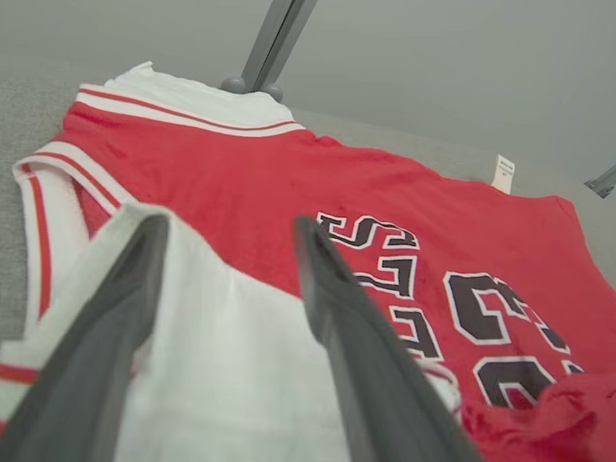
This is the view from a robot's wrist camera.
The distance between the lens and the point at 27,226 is 5.7 inches.
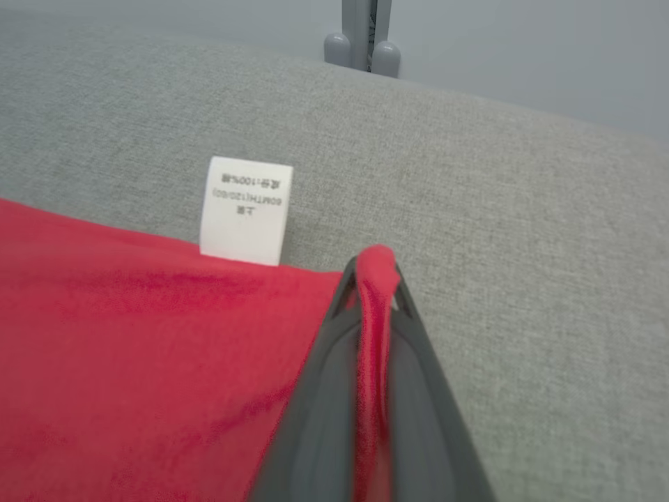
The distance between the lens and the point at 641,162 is 6.9 inches.
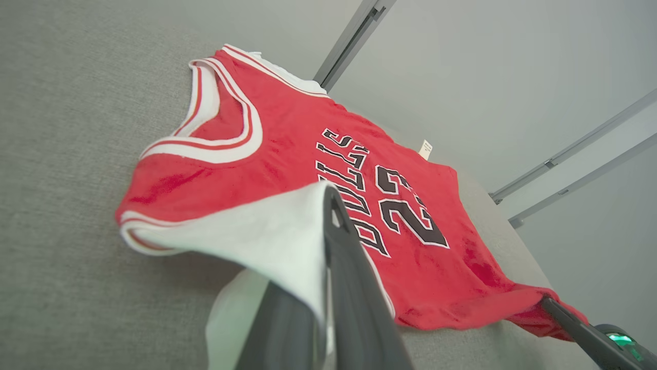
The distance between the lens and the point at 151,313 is 4.7 inches.
